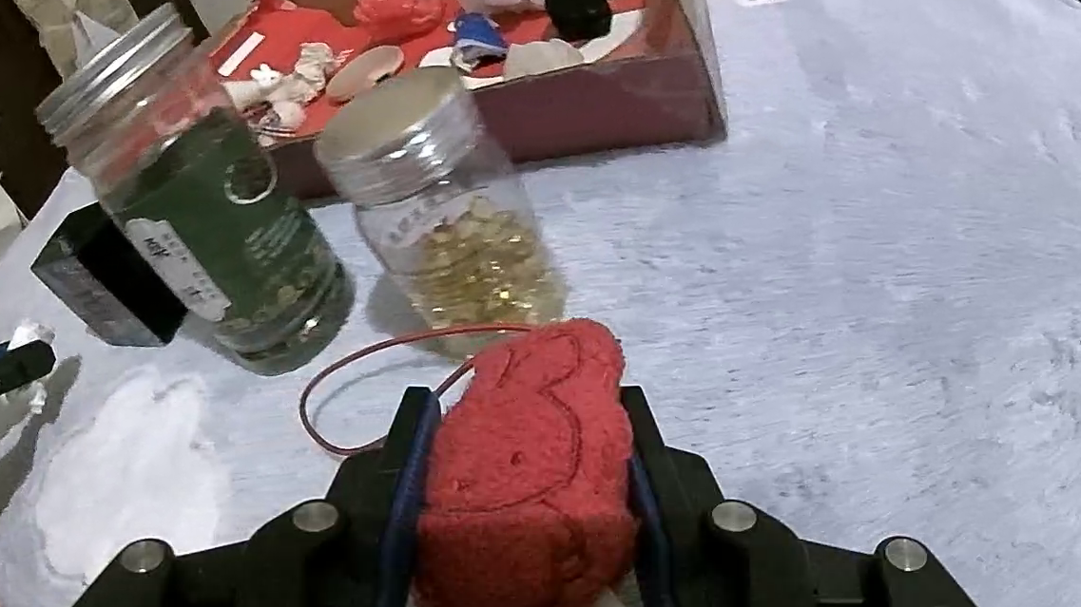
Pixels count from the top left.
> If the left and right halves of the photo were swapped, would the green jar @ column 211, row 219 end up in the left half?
no
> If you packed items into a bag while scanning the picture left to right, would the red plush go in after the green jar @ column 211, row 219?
yes
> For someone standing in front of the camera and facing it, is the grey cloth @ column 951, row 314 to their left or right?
left
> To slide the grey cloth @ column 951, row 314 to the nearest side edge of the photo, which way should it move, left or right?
right
